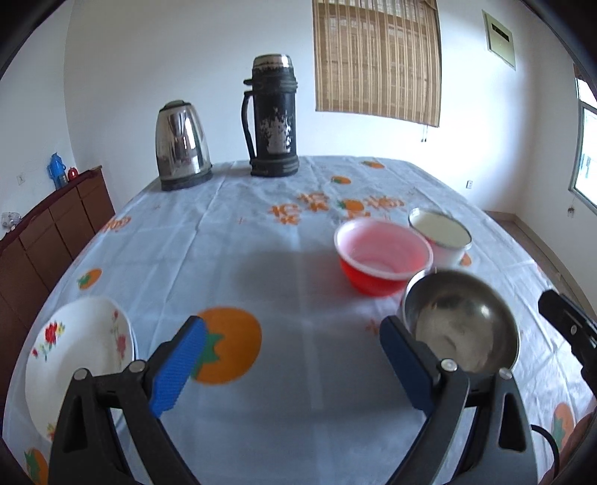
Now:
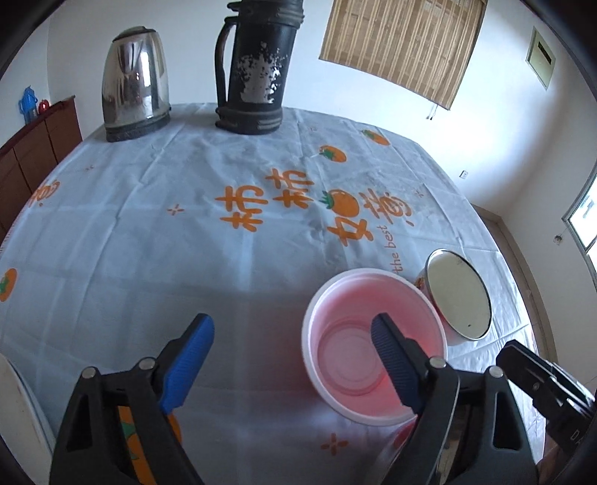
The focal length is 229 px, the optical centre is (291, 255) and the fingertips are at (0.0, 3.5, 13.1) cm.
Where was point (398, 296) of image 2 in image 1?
[394, 232]
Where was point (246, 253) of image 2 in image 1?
[294, 234]
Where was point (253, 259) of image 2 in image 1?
[299, 236]
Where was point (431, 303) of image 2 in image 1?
[418, 233]
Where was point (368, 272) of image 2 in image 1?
[368, 220]
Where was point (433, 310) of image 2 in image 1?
[420, 237]
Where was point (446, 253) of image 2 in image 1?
[427, 211]
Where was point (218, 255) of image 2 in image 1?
[276, 236]
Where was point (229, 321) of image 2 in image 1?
[290, 264]
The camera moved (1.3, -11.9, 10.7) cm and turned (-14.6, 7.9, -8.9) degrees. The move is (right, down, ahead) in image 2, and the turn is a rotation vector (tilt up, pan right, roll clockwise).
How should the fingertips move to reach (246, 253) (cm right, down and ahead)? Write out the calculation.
Same point in image 1: (294, 234)
Lens distortion: small
With the camera's turn undone = (294, 234) rotated by (14.6, -7.9, 8.9) degrees = (270, 170)
Shift in y = 170 - 253 = -83 px
Pixels from centre = 170 - 255 = -85 px
Depth = (focal length * move down - pixels from centre * move ahead) / shift = (229 * (-11.9) - (-85) * 10.7) / (-83) = (-2725.1 - (-909.5)) / (-83) = -1815.6 / (-83) = 21.9 cm
Right of the camera = (x - centre x) * depth / focal length = (246 - 291) * 21.9 / 229 = -4.3 cm
Down from the camera = (y - centre y) * depth / focal length = (253 - 255) * 21.9 / 229 = -0.2 cm
Offset = (right, down, depth) - fingertips = (-4.3, -0.2, 21.9) - (0.0, 3.5, 13.1) = (-4.3, -3.7, 8.8) cm
Between the fingers? no
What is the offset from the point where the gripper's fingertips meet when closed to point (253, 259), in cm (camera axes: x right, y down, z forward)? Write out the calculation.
Same point in image 1: (299, 236)
Lens distortion: small
With the camera's turn undone = (299, 236) rotated by (14.6, -7.9, 8.9) degrees = (275, 174)
Shift in y = 174 - 259 = -85 px
Pixels from centre = 174 - 255 = -81 px
Depth = (focal length * move down - pixels from centre * move ahead) / shift = (229 * (-11.9) - (-81) * 10.7) / (-85) = (-2725.1 - (-866.7)) / (-85) = -1858.4 / (-85) = 21.9 cm
Right of the camera = (x - centre x) * depth / focal length = (253 - 291) * 21.9 / 229 = -3.6 cm
Down from the camera = (y - centre y) * depth / focal length = (259 - 255) * 21.9 / 229 = 0.4 cm
Offset = (right, down, depth) - fingertips = (-3.6, 0.4, 21.9) - (0.0, 3.5, 13.1) = (-3.6, -3.1, 8.8) cm
Between the fingers? no
